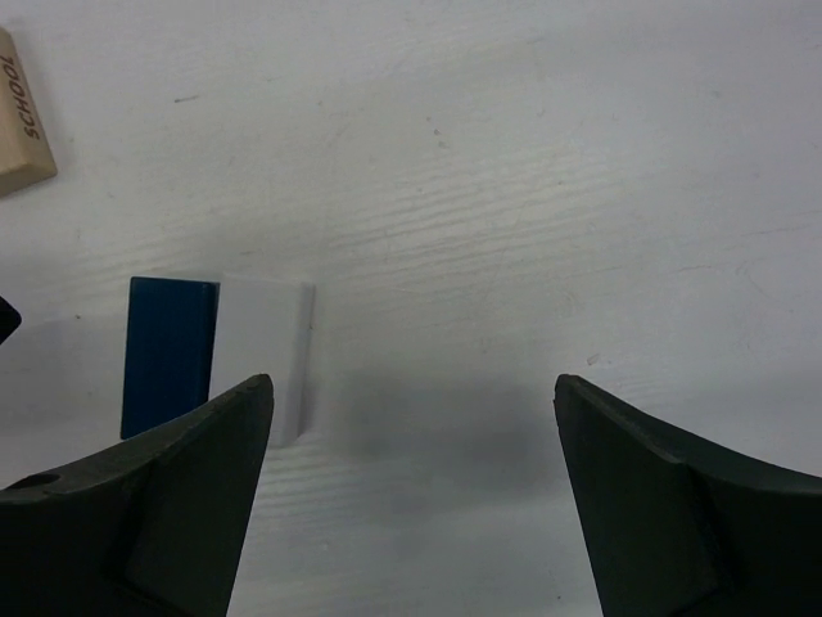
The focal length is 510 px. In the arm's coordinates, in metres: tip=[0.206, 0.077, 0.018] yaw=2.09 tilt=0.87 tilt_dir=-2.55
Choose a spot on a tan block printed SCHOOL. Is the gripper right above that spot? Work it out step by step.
Tan block printed SCHOOL: at (23, 121)
Where the gripper would land: (425, 366)
Gap right in the image ≈ -0.143 m
Gap up in the image ≈ 0.087 m
Image right, in the arm's axes = (cos(yaw), sin(yaw)) = (cos(2.09), sin(2.09)) = (-0.496, 0.868)
Image up, in the arm's axes = (-sin(yaw), cos(yaw)) = (-0.868, -0.496)
Move = gap right · image right + gap up · image up = -0.143 · (-0.496, 0.868) + 0.087 · (-0.868, -0.496) = (-0.005, -0.167) m
Target = tip + move = (0.206, 0.077) + (-0.005, -0.167) = (0.201, -0.090) m
Distance to move = √((-0.005)² + (-0.167)²) = 0.167 m
Lined up (within 0.02 m)? 0.167 ≥ 0.02, so no
